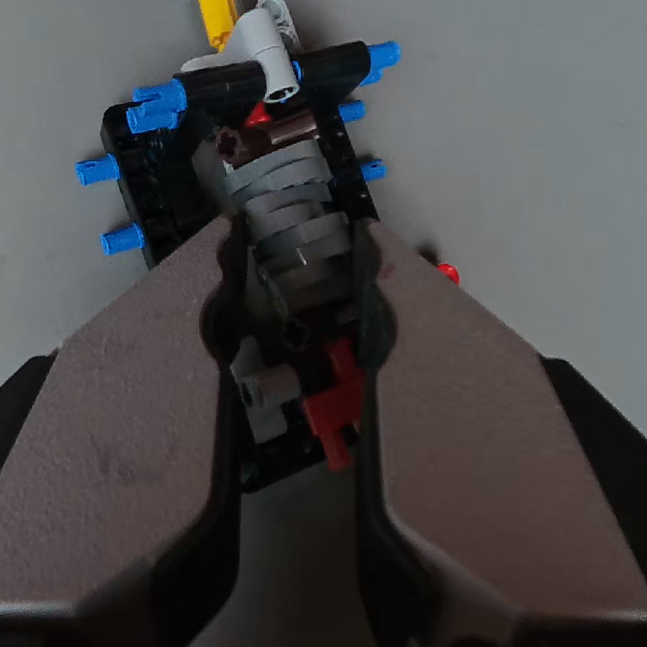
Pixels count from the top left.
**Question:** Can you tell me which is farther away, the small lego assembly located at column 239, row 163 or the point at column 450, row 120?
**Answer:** point at column 450, row 120

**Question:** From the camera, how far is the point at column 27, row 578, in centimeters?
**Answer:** 6.7

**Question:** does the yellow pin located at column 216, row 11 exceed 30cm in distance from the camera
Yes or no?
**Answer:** No

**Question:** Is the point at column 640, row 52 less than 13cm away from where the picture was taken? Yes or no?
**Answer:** No

